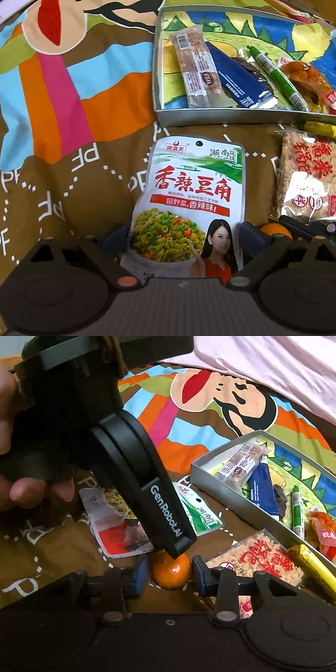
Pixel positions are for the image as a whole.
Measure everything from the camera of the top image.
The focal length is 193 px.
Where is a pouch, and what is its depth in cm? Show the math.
Location: (189, 201)
Endpoints: (134, 208), (243, 212)
Span in the image = √((243 − 134)² + (212 − 208)²) = 109 px
Actual span ≈ 9.5 cm
Distance = focal length × actual span / span in the image = 193 × 9.5 / 109 = 16.8 cm
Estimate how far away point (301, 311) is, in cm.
3.8
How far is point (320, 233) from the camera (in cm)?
11.5
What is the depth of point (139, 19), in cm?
23.3
